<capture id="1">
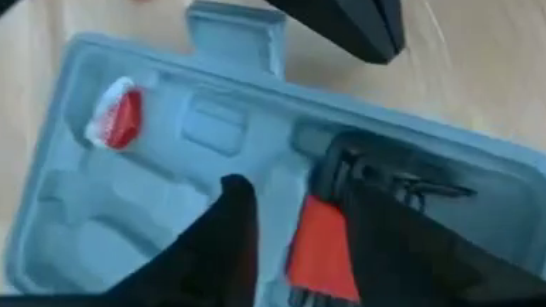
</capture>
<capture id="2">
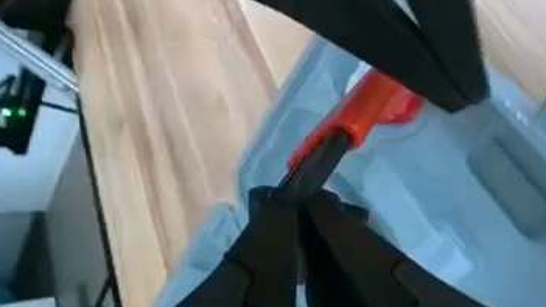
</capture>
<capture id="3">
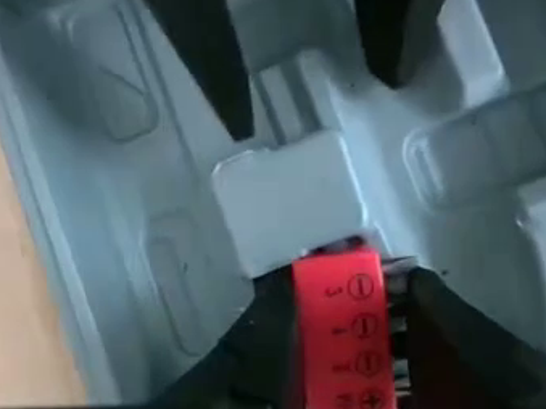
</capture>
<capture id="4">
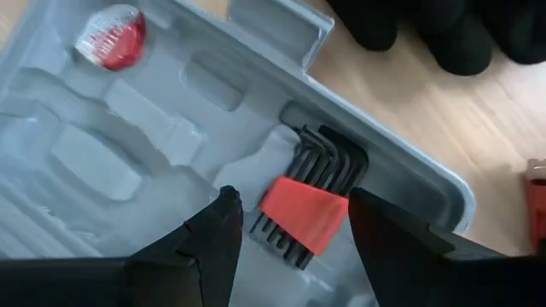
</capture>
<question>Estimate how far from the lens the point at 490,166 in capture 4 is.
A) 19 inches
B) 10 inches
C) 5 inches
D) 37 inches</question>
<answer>C) 5 inches</answer>
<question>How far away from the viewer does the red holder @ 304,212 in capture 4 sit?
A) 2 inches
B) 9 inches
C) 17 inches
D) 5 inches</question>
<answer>D) 5 inches</answer>
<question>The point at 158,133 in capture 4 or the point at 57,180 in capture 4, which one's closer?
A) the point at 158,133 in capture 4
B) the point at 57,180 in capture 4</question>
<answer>A) the point at 158,133 in capture 4</answer>
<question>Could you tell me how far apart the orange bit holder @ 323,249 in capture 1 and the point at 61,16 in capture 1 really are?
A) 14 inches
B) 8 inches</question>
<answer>B) 8 inches</answer>
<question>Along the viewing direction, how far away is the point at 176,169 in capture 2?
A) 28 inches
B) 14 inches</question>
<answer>B) 14 inches</answer>
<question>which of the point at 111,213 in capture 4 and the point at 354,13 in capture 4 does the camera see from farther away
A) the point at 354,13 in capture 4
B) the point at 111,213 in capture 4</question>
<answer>B) the point at 111,213 in capture 4</answer>
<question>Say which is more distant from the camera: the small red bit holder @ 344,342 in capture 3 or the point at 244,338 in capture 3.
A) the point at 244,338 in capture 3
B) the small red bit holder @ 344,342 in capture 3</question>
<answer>B) the small red bit holder @ 344,342 in capture 3</answer>
